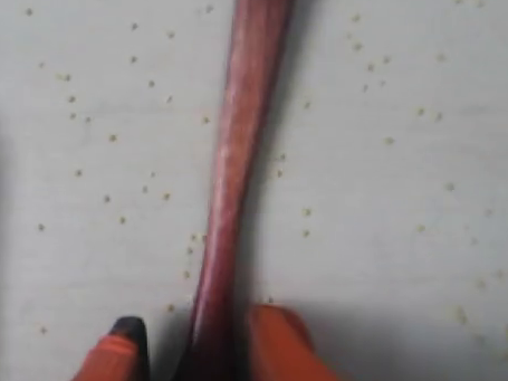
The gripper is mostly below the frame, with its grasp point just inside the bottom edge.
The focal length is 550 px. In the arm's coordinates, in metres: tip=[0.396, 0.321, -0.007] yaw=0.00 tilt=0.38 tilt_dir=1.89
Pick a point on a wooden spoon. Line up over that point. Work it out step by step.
Wooden spoon: at (243, 131)
Where the gripper would land: (198, 362)
Error right in the image ≈ 0.008 m
Error up in the image ≈ 0.051 m
Image right, in the arm's axes = (cos(yaw), sin(yaw)) = (cos(0.00), sin(0.00)) = (1.000, 0.000)
Image up, in the arm's axes = (-sin(yaw), cos(yaw)) = (0.000, 1.000)
Move = error right × image right + error up × image up = 0.008 × (1.000, 0.000) + 0.051 × (0.000, 1.000) = (0.008, 0.051) m
New position = tip + move = (0.396, 0.321) + (0.008, 0.051) = (0.404, 0.372) m
Distance to move = √(0.008² + 0.051²) = 0.052 m
Lined up already (within 0.02 m)? 0.052 ≥ 0.02, so no
